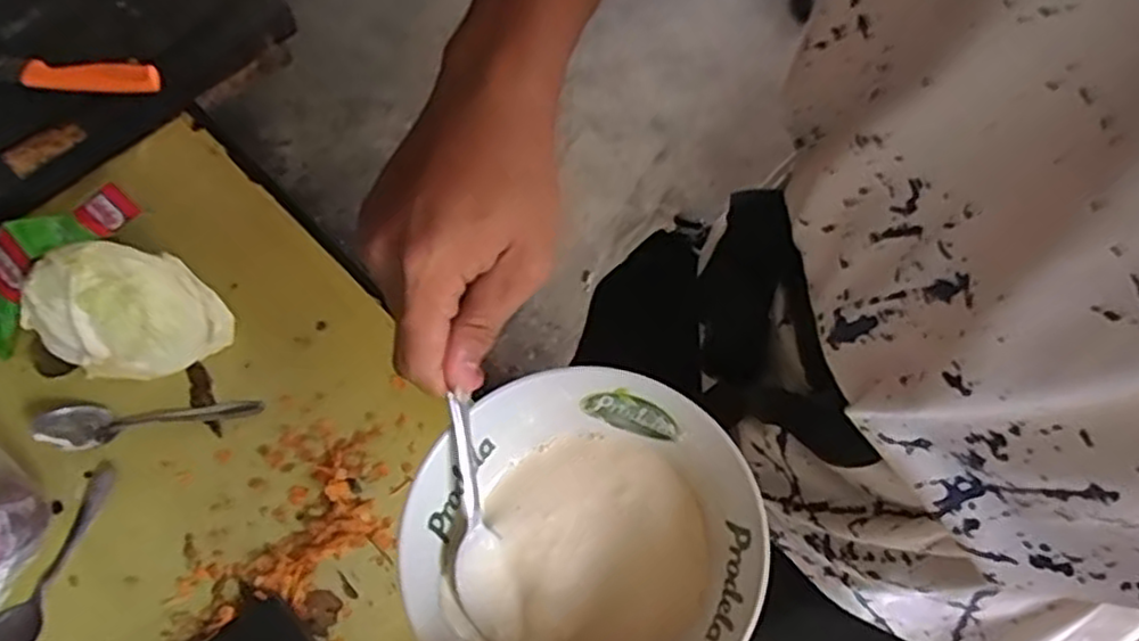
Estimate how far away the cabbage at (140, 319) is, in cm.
60.9
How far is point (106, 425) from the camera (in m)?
0.611
